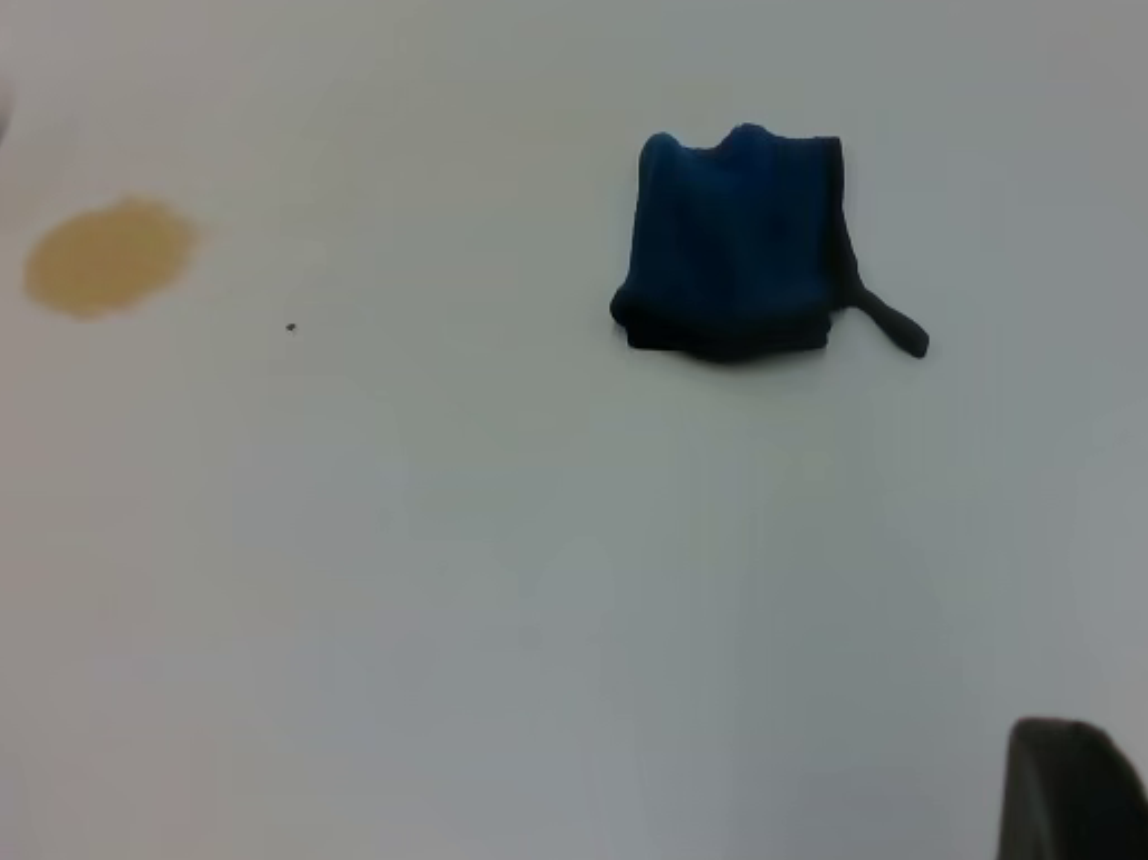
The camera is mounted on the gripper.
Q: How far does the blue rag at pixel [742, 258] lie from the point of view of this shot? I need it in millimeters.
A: Estimated at 590 millimeters.
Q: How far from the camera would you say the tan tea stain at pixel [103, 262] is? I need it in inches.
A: 24.1 inches from the camera.
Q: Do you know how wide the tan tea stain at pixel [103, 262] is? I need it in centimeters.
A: That'd be about 7.7 centimeters.
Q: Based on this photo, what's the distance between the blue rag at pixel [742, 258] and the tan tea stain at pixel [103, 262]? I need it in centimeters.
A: They're about 28.6 centimeters apart.
